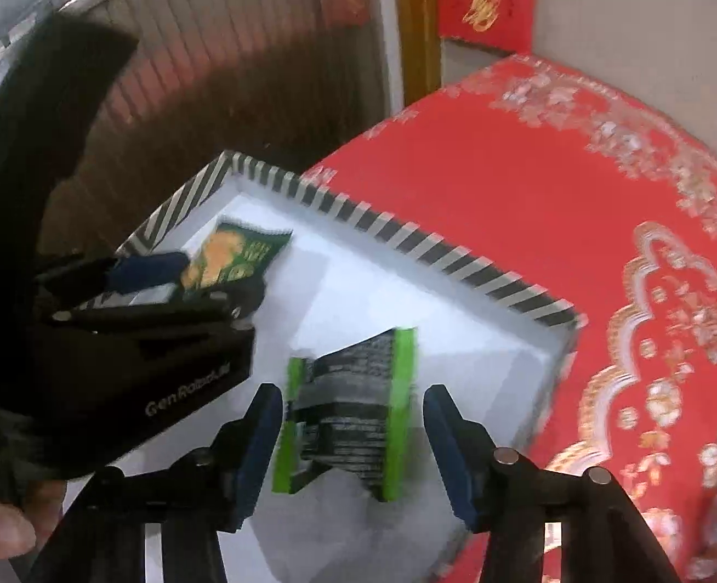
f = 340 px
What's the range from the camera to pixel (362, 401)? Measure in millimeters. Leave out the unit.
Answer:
109
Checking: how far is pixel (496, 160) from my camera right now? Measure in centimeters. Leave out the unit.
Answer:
22.5
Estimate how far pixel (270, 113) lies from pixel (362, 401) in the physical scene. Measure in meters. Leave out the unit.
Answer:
0.428
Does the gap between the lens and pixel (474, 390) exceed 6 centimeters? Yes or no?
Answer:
Yes
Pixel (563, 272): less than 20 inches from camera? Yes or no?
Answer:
Yes
